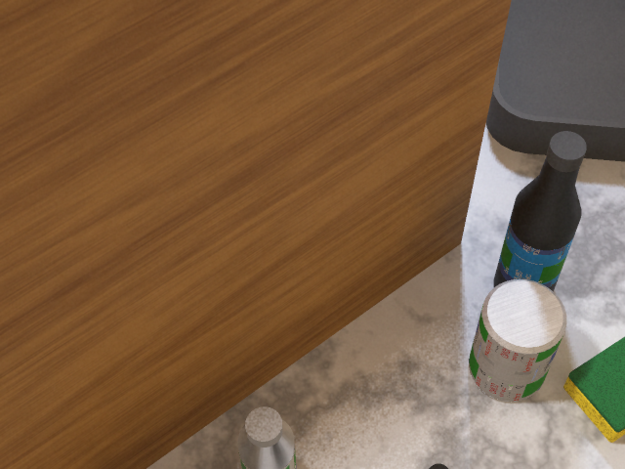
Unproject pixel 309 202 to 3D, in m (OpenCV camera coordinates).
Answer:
(-0.003, -0.024, 0.801)

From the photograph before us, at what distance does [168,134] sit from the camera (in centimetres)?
62.5

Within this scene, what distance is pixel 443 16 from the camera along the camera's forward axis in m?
0.739

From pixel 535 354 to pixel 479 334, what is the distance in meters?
0.057

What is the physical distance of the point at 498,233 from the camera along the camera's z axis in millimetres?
1085

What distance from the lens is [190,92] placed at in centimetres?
61.1

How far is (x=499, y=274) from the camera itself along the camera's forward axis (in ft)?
3.345

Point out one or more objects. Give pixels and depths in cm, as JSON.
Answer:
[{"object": "bottle", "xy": [267, 442], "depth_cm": 83.5}]

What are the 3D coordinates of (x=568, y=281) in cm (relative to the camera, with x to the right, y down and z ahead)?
(26.0, 4.8, 105.2)

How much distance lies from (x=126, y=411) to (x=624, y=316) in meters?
0.501

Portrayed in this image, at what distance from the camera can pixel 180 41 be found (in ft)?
1.882

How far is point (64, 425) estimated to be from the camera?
79.3 cm

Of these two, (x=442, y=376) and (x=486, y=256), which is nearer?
(x=442, y=376)

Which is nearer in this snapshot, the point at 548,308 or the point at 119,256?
the point at 119,256

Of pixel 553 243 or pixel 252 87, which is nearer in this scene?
pixel 252 87

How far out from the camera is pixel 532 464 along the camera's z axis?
0.949 m

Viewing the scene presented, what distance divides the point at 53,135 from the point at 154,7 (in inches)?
3.48

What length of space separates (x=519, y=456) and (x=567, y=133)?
0.302 meters
